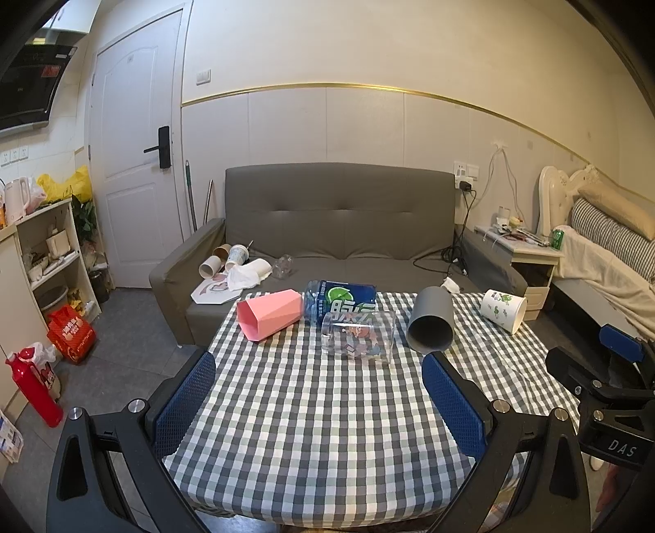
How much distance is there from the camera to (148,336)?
110.0 cm

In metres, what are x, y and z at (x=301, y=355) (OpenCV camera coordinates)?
(-0.024, 0.106, 0.348)

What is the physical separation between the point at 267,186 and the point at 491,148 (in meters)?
1.273

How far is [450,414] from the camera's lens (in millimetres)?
77

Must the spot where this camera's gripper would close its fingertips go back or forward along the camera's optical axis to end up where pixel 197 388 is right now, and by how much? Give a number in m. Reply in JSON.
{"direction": "back", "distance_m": 0.043}

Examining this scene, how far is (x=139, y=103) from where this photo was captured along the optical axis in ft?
3.101

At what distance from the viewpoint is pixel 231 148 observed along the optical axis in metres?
1.122

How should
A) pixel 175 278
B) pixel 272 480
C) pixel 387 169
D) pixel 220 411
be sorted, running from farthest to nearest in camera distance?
1. pixel 387 169
2. pixel 175 278
3. pixel 220 411
4. pixel 272 480

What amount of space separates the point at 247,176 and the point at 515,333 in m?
1.204

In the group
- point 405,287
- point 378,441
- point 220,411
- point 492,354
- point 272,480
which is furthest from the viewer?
point 405,287

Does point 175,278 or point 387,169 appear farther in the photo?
point 387,169

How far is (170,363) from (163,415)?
3.743 feet

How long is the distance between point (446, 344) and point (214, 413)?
325 millimetres

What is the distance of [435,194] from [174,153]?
4.651ft

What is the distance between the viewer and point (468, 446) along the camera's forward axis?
60mm

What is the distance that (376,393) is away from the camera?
0.932 ft

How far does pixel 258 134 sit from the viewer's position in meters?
1.092

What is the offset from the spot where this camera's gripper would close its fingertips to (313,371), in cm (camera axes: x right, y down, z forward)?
(-0.6, 8.5, 19.1)

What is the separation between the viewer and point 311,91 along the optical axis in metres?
0.988

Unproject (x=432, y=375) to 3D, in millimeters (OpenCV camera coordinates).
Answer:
(50, 42, 98)

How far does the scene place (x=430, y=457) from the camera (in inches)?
7.67

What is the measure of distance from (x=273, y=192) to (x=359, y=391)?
104.3cm

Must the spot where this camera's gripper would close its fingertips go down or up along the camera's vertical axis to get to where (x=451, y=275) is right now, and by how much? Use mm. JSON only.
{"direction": "up", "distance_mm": 59}

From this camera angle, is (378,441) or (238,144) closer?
(378,441)

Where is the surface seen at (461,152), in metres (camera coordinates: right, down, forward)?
(0.779, -0.696, 1.077)

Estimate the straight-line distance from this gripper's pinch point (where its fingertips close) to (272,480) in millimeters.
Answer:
169

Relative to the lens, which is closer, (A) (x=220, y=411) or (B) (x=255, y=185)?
(A) (x=220, y=411)
